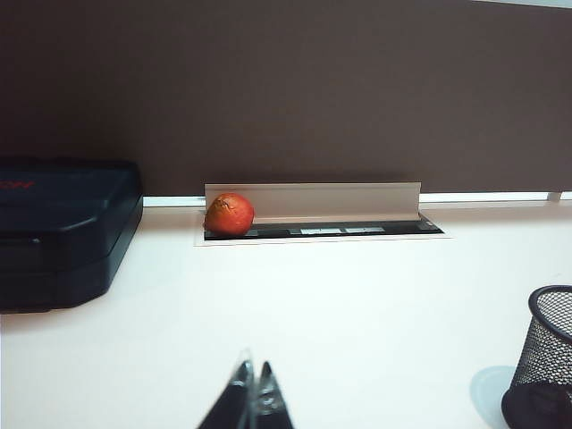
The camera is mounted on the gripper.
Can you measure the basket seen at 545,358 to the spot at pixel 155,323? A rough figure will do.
13 in

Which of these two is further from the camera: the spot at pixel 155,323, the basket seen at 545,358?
The spot at pixel 155,323

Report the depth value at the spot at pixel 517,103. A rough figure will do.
28 in

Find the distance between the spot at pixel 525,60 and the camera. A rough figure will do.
27 in

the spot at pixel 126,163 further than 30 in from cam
No

